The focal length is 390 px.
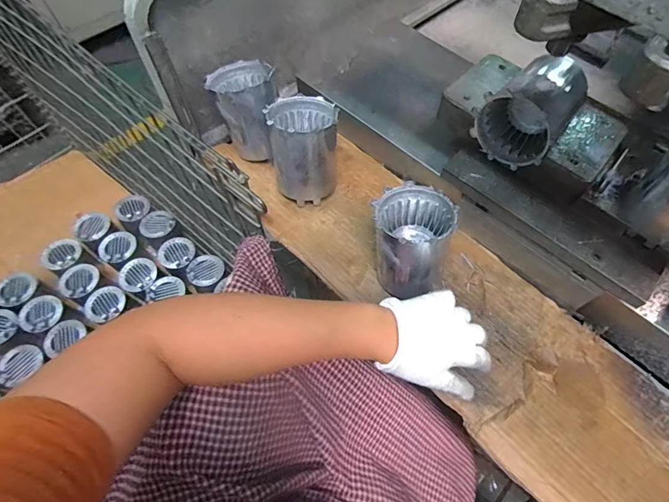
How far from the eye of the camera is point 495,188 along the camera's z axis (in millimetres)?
471

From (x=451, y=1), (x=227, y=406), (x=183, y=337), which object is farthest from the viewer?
(x=451, y=1)

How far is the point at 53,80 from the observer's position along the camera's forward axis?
902 millimetres

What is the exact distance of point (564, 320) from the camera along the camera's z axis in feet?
1.580

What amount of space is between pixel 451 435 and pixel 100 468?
480 mm

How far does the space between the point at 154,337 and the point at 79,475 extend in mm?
102

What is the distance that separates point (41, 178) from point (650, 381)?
1514mm

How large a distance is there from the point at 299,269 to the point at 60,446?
1.109m

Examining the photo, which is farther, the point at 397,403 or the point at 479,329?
the point at 397,403

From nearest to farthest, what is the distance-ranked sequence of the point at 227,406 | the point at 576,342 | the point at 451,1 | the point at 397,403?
the point at 227,406 < the point at 576,342 < the point at 397,403 < the point at 451,1

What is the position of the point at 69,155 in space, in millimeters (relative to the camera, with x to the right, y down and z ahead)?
(-830, -303, 1322)

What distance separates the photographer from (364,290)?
0.509m

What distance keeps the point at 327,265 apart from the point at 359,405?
186 millimetres

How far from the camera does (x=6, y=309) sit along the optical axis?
95.0 centimetres

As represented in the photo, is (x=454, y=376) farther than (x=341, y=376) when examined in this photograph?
No

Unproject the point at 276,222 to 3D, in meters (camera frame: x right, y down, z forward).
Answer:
(-0.079, -0.040, 0.554)

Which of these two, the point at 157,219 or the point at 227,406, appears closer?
the point at 227,406

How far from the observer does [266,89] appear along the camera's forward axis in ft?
1.757

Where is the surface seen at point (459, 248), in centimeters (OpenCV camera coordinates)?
(18.2, -0.4, 53.7)

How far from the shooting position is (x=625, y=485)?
0.385 m

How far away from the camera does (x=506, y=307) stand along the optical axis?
0.493m

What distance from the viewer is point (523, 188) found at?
0.470m

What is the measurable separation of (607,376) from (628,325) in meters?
0.071
